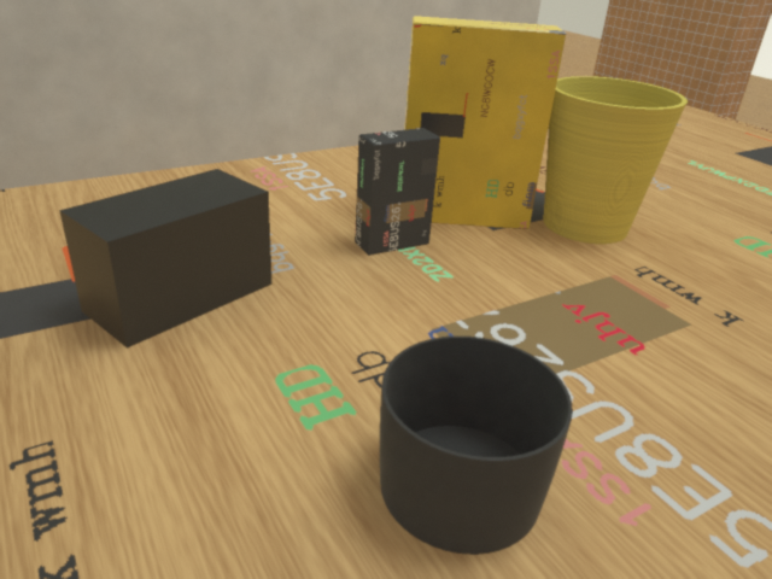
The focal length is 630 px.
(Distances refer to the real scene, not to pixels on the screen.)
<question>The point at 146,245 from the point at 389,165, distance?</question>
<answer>about 6.0 in</answer>
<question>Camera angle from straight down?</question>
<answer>about 59 degrees</answer>
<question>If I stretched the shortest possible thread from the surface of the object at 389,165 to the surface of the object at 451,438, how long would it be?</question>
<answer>about 6.2 in</answer>
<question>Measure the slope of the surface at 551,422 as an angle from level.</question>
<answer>about 88 degrees</answer>
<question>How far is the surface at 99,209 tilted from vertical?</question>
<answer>about 90 degrees</answer>
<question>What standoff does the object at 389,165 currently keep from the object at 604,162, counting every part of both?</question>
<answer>about 3.4 in</answer>
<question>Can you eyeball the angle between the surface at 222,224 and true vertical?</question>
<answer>about 0 degrees</answer>
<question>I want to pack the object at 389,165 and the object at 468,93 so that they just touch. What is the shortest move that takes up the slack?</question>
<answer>about 0.7 in</answer>
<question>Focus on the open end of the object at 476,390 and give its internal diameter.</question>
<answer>about 2.5 in</answer>
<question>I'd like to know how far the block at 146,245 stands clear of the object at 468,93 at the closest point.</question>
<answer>about 4.8 in</answer>
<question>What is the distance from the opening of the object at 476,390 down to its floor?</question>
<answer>about 1.8 in</answer>
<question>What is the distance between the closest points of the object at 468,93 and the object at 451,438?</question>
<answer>about 8.2 in</answer>
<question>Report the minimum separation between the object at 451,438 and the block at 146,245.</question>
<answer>about 5.3 in</answer>
